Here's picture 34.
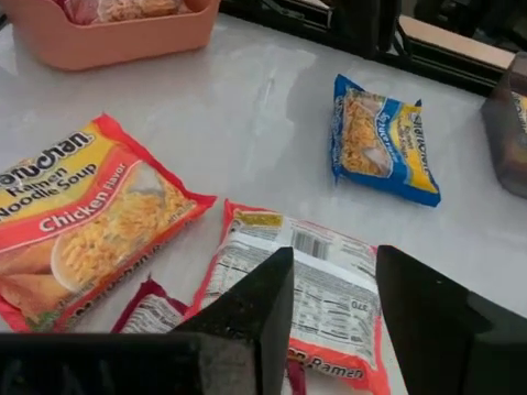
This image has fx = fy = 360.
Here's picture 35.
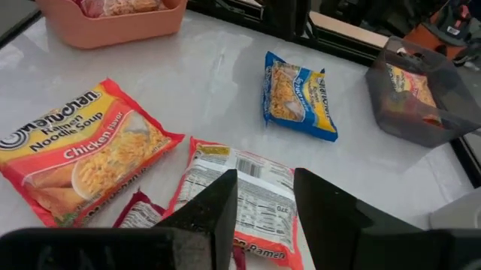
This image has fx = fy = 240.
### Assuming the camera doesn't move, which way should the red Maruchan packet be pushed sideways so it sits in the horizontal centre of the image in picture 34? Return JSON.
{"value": "right"}

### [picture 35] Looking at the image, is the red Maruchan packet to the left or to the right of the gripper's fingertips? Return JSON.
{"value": "left"}

